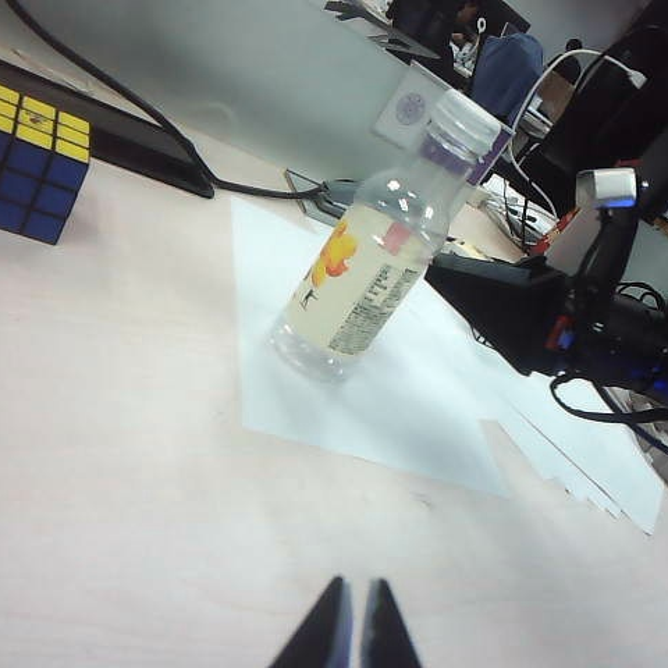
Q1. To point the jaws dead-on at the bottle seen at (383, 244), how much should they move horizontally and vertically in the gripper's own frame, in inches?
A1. 0.6 inches left, then 2.2 inches down

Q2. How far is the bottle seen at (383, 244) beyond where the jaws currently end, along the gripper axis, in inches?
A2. about 11.6 inches

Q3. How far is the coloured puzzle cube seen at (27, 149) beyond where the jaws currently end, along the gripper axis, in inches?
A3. about 10.8 inches

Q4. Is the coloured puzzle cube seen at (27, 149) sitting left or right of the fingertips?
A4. left

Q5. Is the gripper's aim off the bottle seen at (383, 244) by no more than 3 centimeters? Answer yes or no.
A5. no

